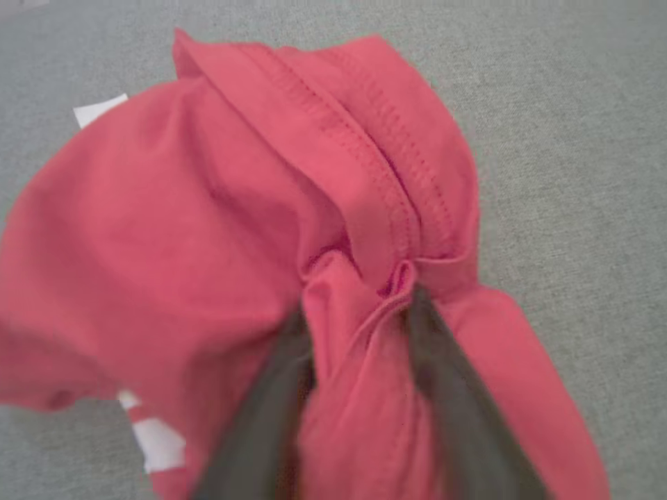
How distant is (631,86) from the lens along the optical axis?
15.1 centimetres

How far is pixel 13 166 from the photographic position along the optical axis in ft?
0.566

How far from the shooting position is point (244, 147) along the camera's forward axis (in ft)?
0.316

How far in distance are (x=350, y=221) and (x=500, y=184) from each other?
0.084 metres

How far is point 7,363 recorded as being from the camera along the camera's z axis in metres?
0.091

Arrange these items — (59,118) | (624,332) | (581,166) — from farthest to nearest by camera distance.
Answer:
(59,118) > (581,166) > (624,332)

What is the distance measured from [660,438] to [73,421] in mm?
203

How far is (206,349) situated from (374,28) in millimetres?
180

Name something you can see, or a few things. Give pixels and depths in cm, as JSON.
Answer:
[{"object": "garment", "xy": [162, 230], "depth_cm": 9.2}]

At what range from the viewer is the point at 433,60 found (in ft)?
0.550

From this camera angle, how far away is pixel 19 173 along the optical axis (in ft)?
0.558

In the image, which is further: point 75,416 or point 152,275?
point 75,416

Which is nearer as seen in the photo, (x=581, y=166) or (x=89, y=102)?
(x=581, y=166)

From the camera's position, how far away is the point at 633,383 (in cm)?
10.5

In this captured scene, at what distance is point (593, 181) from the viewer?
0.437ft

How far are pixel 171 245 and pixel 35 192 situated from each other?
1.61 inches

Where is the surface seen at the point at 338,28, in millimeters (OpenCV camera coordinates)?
(3, -119, 185)

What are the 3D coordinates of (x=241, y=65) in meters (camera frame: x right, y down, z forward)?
(-0.026, -0.052, 0.099)
